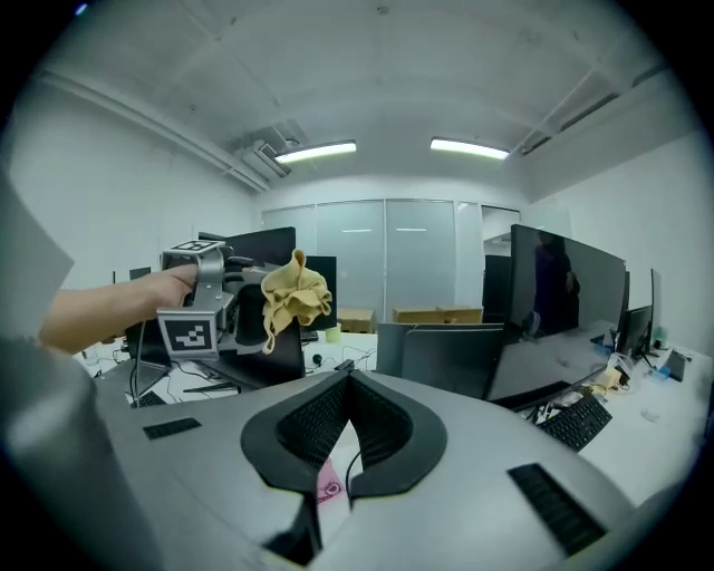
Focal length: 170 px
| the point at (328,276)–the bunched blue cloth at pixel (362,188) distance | no bunched blue cloth in this image |
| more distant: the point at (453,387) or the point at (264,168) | the point at (264,168) |
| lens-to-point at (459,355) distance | 0.36 m |
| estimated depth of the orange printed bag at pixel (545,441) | no orange printed bag in view |
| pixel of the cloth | (293,293) |
